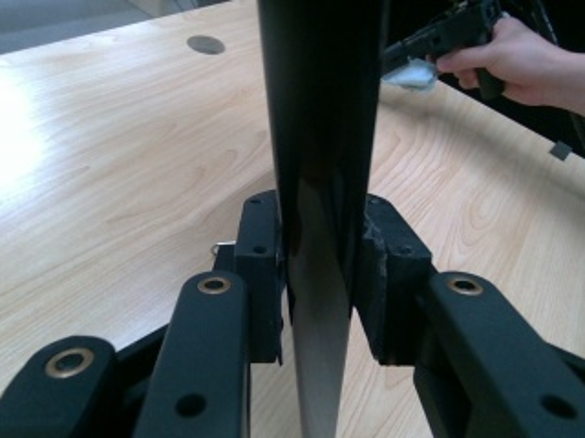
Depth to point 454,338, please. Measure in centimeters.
The camera is 6.4 cm from point 454,338.
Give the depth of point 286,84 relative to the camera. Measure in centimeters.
Around 6.4 cm.
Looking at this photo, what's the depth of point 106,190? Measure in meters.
Looks like 0.308 m.
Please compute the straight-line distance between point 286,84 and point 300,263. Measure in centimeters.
That's roughly 3.8 cm.
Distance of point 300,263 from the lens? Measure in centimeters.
It's roughly 8.5 cm from the lens.
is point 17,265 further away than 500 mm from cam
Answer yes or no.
no
